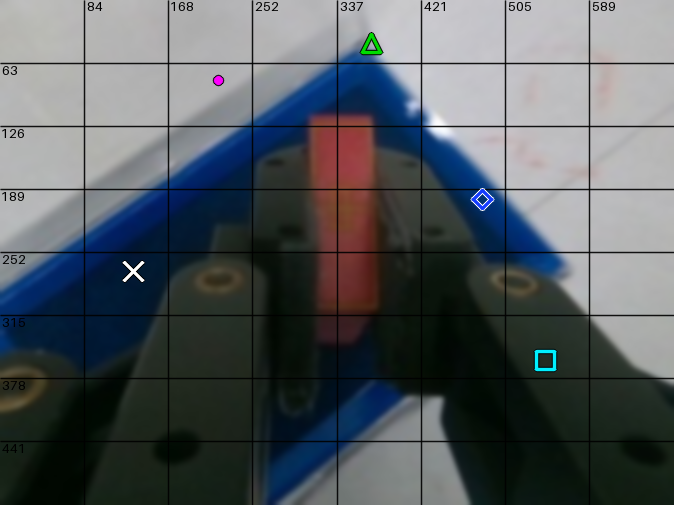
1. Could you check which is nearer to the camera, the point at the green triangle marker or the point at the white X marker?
The point at the white X marker.
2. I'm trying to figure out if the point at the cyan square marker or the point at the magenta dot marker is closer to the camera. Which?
The point at the cyan square marker.
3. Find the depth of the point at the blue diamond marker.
6.1 inches.
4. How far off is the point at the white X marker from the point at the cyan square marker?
4.3 inches.
